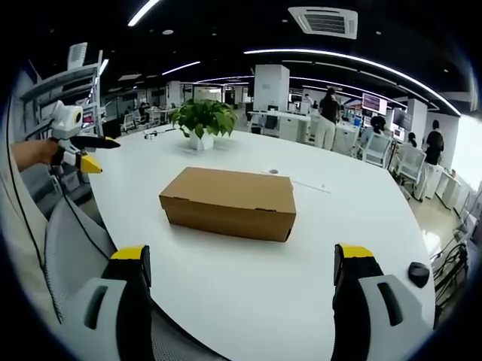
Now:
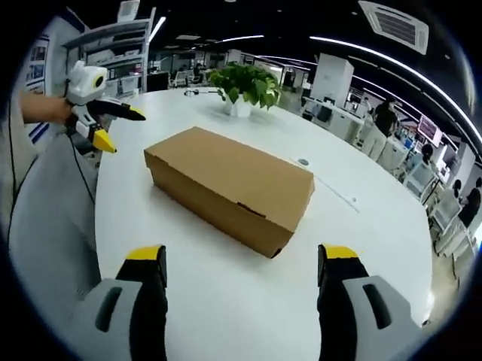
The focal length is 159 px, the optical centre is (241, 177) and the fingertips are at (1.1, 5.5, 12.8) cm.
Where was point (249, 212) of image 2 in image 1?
[264, 212]
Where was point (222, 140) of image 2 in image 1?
[212, 171]
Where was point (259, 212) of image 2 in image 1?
[270, 209]
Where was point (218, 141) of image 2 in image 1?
[210, 173]
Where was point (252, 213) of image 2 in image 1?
[266, 212]
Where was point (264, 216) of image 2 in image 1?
[275, 210]
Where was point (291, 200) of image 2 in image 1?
[285, 197]
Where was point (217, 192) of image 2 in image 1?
[234, 207]
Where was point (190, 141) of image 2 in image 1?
[192, 179]
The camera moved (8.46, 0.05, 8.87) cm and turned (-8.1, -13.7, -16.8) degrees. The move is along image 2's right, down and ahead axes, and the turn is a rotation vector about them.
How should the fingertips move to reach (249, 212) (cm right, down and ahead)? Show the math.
Same point in image 1: (264, 212)
Lens distortion: small
With the camera's turn undone = (264, 212) rotated by (8.1, 13.7, 16.8) degrees = (295, 201)
Shift in x = 295 − 249 = 46 px
Pixels from centre = 295 − 241 = 54 px
Depth = (focal length × move right − pixels from centre × move ahead) ÷ shift = (159 × 8.46 − 54 × 8.87) ÷ 46 = (1345.14 − 478.98) ÷ 46 = 866.16 ÷ 46 = 18.8 cm
Right of the camera = (x − centre x) × depth ÷ focal length = (249 − 241) × 18.8 ÷ 159 = 0.9 cm
Down from the camera = (y − centre y) × depth ÷ focal length = (212 − 177) × 18.8 ÷ 159 = 4.1 cm
Offset = (right, down, depth) − fingertips = (0.9, 4.1, 18.8) − (1.1, 5.5, 12.8) = (-0.2, -1.4, 6.0) cm
If I closed now, would that point be between the fingertips? no
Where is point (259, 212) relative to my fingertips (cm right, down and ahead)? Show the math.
Same point in image 1: (270, 209)
Lens distortion: small
With the camera's turn undone = (270, 209) rotated by (8.1, 13.7, 16.8) degrees = (302, 201)
Shift in x = 302 − 259 = 43 px
Pixels from centre = 302 − 241 = 61 px
Depth = (focal length × move right − pixels from centre × move ahead) ÷ shift = (159 × 8.46 − 61 × 8.87) ÷ 43 = (1345.14 − 541.07) ÷ 43 = 804.07 ÷ 43 = 18.7 cm
Right of the camera = (x − centre x) × depth ÷ focal length = (259 − 241) × 18.7 ÷ 159 = 2.1 cm
Down from the camera = (y − centre y) × depth ÷ focal length = (212 − 177) × 18.7 ÷ 159 = 4.1 cm
Offset = (right, down, depth) − fingertips = (2.1, 4.1, 18.7) − (1.1, 5.5, 12.8) = (1.0, -1.4, 5.9) cm
If I closed now, would that point be between the fingertips? no
